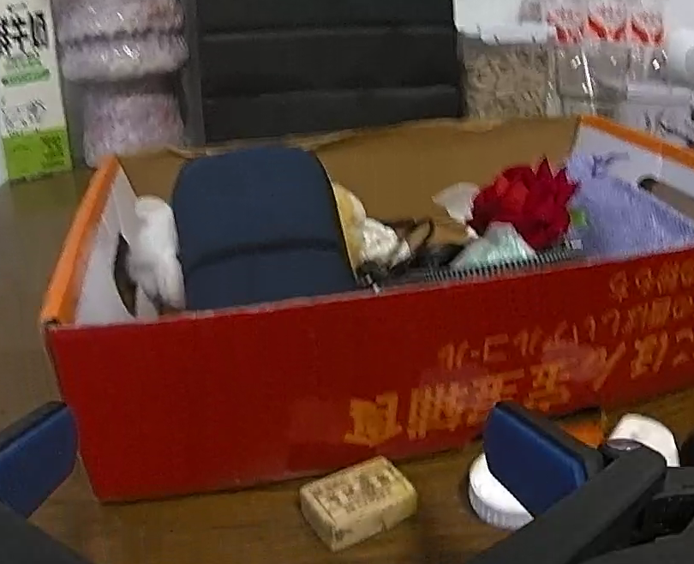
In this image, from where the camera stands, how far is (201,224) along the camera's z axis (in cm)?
26.5

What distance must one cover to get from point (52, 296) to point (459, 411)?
139mm

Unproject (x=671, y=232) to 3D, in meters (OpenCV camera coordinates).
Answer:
(0.154, -0.021, 0.274)

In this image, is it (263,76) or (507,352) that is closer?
(507,352)

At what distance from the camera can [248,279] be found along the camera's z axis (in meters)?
0.247

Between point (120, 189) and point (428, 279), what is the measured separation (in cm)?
19.1

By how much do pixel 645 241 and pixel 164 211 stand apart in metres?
0.233

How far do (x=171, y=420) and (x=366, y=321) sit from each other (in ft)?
0.218

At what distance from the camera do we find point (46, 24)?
1.841ft

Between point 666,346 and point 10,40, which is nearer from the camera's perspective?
point 666,346

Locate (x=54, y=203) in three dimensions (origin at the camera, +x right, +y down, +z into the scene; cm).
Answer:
(-26.1, -6.9, 52.8)

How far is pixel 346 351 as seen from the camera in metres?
0.191

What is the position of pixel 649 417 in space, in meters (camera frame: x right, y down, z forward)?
(0.123, 0.056, 0.235)

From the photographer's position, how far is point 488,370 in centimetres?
20.9

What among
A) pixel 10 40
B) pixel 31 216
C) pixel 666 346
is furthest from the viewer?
pixel 10 40

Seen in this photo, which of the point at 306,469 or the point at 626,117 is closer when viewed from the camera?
the point at 306,469

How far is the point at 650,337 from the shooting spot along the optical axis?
0.740 feet

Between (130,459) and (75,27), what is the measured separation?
1.661ft

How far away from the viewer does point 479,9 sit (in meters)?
0.703

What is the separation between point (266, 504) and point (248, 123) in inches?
18.52

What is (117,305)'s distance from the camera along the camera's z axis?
0.243 metres

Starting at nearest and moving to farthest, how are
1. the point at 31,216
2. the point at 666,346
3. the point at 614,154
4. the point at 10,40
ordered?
the point at 666,346
the point at 614,154
the point at 31,216
the point at 10,40

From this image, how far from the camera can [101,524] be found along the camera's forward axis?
0.194 metres
